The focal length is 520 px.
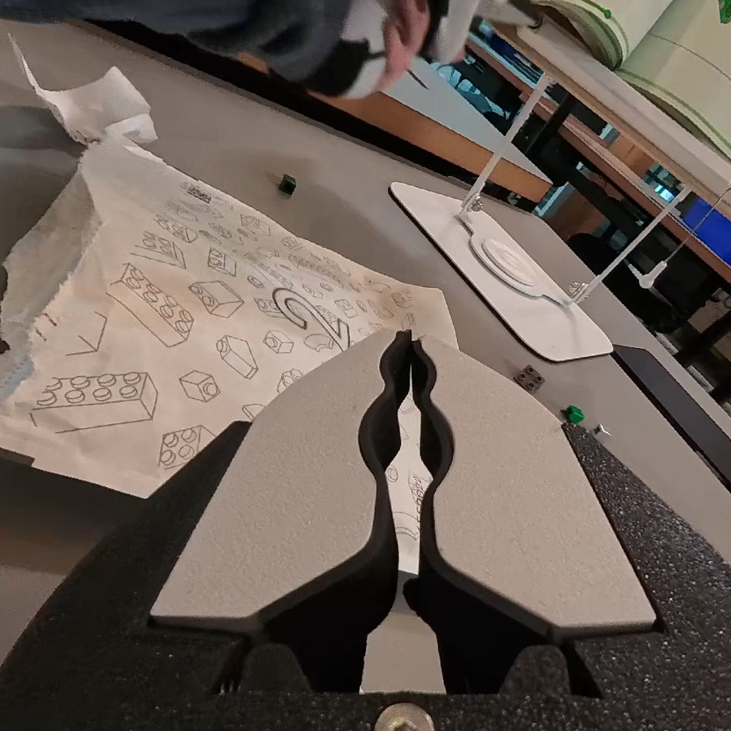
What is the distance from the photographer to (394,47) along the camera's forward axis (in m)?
0.249

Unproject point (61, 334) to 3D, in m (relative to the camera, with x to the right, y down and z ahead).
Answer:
(-0.083, -0.008, 0.153)

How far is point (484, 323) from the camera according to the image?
0.375 meters

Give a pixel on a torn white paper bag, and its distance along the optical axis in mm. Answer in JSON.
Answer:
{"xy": [165, 294], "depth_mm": 178}

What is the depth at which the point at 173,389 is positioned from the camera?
0.163 meters

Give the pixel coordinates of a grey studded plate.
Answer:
[530, 376]

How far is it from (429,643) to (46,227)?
205 millimetres

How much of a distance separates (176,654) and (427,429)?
54 mm

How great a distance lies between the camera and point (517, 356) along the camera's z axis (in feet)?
1.197

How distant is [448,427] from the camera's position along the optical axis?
93mm

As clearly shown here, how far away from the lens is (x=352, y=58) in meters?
0.238

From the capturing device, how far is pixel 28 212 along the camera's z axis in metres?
0.223

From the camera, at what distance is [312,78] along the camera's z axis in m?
0.243

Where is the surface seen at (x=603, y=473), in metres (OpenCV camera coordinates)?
(0.039, 0.018, 0.081)
